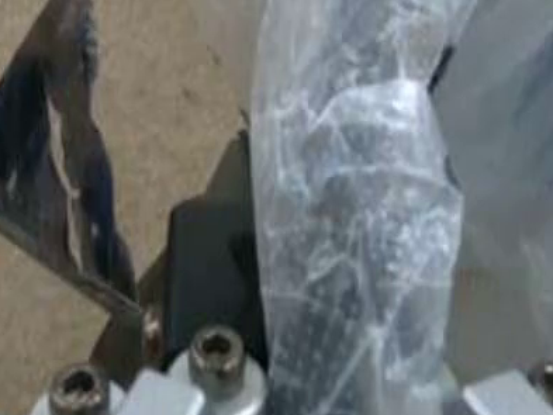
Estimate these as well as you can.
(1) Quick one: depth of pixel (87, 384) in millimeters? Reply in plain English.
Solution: The camera is separated from pixel (87, 384) by 95 mm.
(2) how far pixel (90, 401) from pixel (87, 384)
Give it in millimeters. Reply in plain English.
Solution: Taking depth into account, pixel (90, 401) and pixel (87, 384) are 3 mm apart.
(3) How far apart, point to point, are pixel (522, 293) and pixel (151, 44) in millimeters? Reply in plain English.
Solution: Pixel (151, 44) lies at a distance from pixel (522, 293) of about 327 mm.
